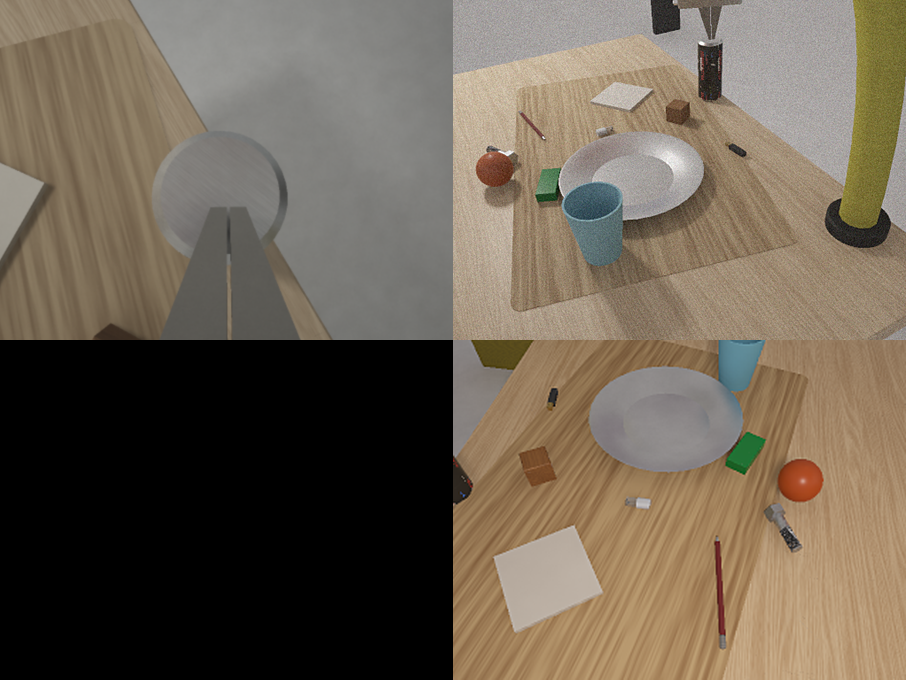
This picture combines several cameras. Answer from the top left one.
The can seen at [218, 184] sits 0.122 m from the camera.
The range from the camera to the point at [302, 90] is 1.153 m.
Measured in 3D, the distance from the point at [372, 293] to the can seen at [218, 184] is 1.067 m.
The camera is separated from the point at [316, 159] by 1.097 m.
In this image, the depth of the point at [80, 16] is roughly 0.288 m.
